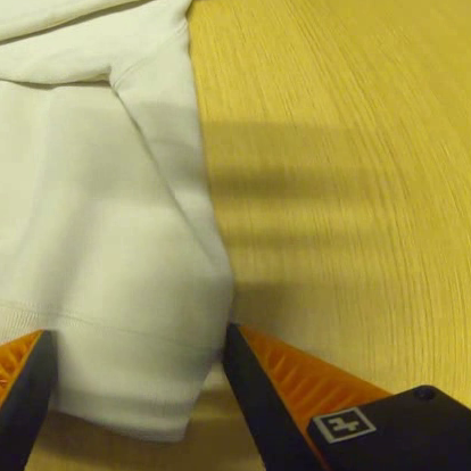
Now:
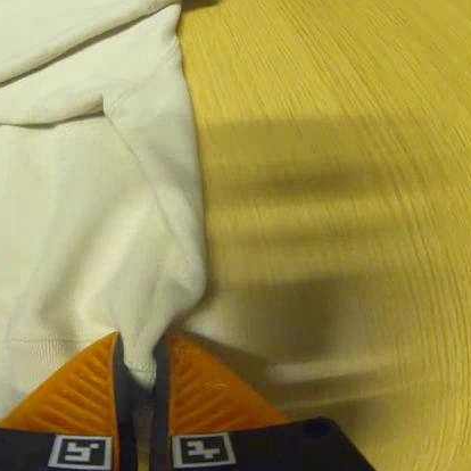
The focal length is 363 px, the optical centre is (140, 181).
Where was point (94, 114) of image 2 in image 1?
[97, 81]
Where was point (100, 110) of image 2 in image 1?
[104, 79]
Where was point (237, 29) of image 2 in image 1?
[245, 21]
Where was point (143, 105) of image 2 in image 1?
[150, 78]
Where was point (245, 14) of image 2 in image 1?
[254, 9]
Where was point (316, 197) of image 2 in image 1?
[304, 188]
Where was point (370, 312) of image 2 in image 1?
[345, 306]
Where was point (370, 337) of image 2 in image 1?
[343, 331]
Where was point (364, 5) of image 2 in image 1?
[372, 19]
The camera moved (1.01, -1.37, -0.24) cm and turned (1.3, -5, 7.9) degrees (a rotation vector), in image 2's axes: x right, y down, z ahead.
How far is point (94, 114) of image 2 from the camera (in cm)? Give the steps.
In image 1: (97, 81)
Lens distortion: too large to triangulate
Depth ≈ 21.5 cm
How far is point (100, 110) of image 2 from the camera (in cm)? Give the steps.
In image 1: (104, 79)
Lens distortion: too large to triangulate
Depth ≈ 21.5 cm
